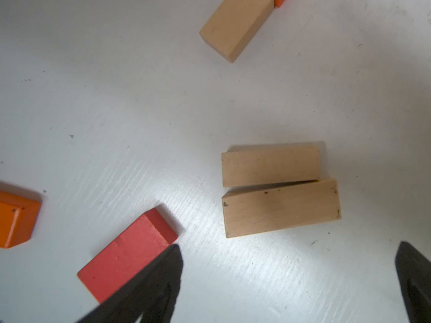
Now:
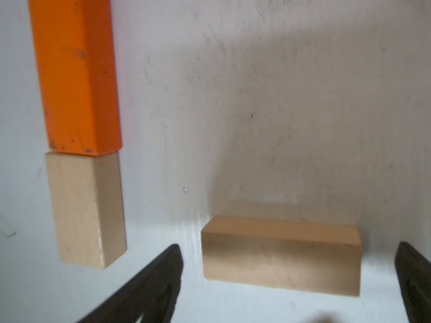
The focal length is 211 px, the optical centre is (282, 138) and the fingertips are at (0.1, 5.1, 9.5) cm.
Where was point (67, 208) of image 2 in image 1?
[235, 8]
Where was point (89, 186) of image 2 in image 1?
[261, 7]
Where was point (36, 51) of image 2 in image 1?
out of view
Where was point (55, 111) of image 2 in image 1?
out of view
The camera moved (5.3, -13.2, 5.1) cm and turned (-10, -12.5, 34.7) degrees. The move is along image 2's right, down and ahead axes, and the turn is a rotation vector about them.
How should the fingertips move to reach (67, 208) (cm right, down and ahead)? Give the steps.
Match in image 1: (235, 8)
Lens distortion: small
With the camera's turn undone = (235, 8) rotated by (10, 12.5, -34.7) degrees = (197, 5)
Parallax in y = 5 - 208 = -203 px
Pixels from centre = 5 - 138 = -133 px
Depth = (focal length * move down - pixels from centre * move ahead) / parallax = (211 * (-13.2) - (-133) * 5.1) / (-203) = (-2785.2 - (-678.3)) / (-203) = -2106.9 / (-203) = 10.4 cm
Right of the camera: about -10.6 cm
Down from the camera: about 3.3 cm
Offset = (right, down, depth) - fingertips = (-10.6, 3.3, 10.4) - (0.1, 5.1, 9.5) = (-10.7, -1.8, 0.9) cm
Between the fingers? no
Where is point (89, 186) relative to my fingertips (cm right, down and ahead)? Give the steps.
Match in image 1: (261, 7)
Lens distortion: small
With the camera's turn undone = (261, 7) rotated by (10, 12.5, -34.7) degrees = (216, -15)
Parallax in y = -15 - 186 = -201 px
Pixels from centre = -15 - 138 = -153 px
Depth = (focal length * move down - pixels from centre * move ahead) / parallax = (211 * (-13.2) - (-153) * 5.1) / (-201) = (-2785.2 - (-780.3)) / (-201) = -2004.9 / (-201) = 10.0 cm
Right of the camera: about -9.2 cm
Down from the camera: about 2.1 cm
Offset = (right, down, depth) - fingertips = (-9.2, 2.1, 10.0) - (0.1, 5.1, 9.5) = (-9.3, -3.0, 0.5) cm
Between the fingers? no
